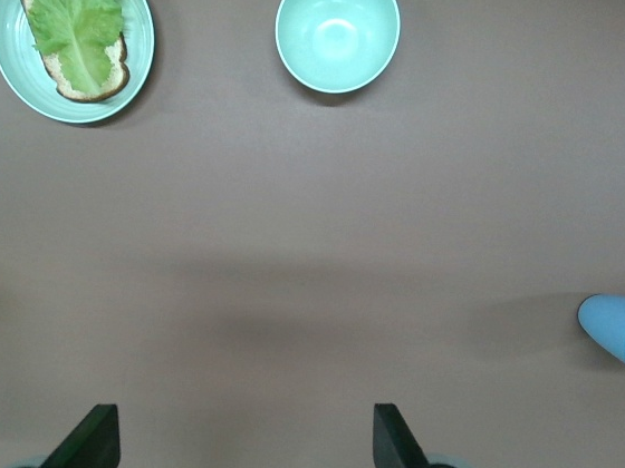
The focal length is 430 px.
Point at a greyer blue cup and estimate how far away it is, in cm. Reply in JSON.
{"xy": [602, 312], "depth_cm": 51.9}
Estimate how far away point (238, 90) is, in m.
0.539
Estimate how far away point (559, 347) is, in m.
0.574
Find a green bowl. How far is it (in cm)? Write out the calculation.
Pixel: (336, 22)
Opposite edges: (276, 35), (398, 35)
Size in pixels = 398 - 276 = 122 px
Actual size ≈ 13.7 cm
Depth = focal length · actual size / size in pixels = 430 · 13.7 / 122 = 48.3 cm
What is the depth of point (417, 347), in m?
0.585
